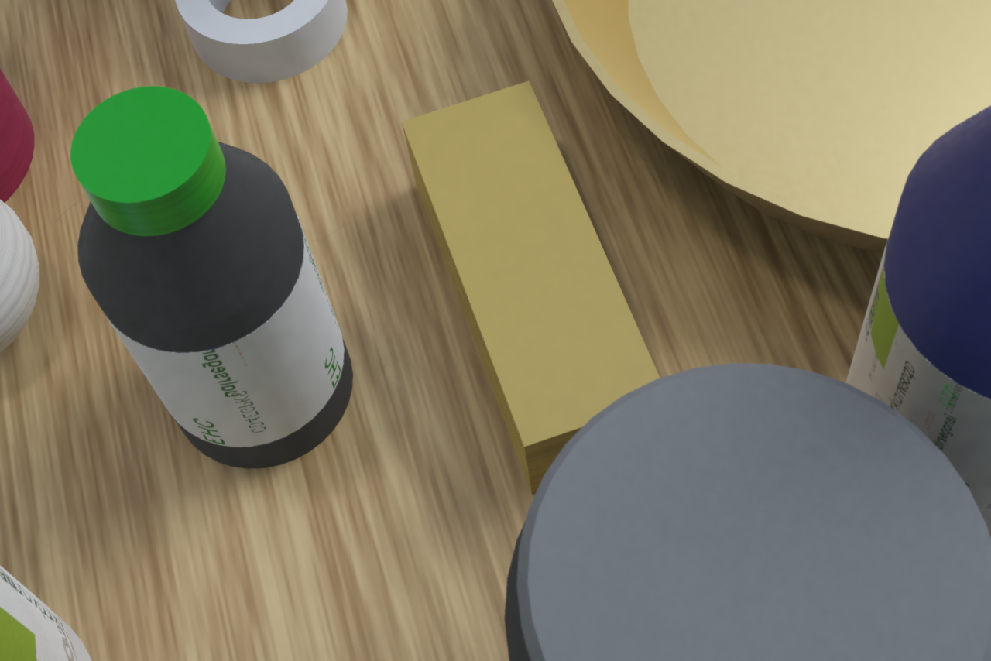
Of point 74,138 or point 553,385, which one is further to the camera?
point 553,385

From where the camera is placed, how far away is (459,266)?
38.3cm

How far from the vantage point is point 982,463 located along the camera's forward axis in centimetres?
29.7

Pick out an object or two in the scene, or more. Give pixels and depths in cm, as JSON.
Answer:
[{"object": "block", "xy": [526, 269], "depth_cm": 38.1}]

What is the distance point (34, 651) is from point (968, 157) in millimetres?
225

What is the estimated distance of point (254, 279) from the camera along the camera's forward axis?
1.068ft

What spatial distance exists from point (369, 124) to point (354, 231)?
1.53 inches

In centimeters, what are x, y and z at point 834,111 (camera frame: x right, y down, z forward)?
(10.0, -6.5, 43.0)

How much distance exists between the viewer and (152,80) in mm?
463

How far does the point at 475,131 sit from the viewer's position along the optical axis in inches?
15.88

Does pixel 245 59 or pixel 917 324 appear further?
pixel 245 59

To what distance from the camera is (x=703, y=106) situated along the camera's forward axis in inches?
17.12

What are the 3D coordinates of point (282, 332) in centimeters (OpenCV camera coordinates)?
(-5.1, 0.0, 34.5)

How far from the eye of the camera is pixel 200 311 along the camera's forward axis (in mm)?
323

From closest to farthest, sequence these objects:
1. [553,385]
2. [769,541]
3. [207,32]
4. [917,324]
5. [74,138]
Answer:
[769,541], [917,324], [74,138], [553,385], [207,32]

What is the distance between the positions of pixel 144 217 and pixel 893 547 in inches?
6.46

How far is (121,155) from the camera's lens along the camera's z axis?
0.305 m

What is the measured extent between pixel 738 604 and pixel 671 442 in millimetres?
31
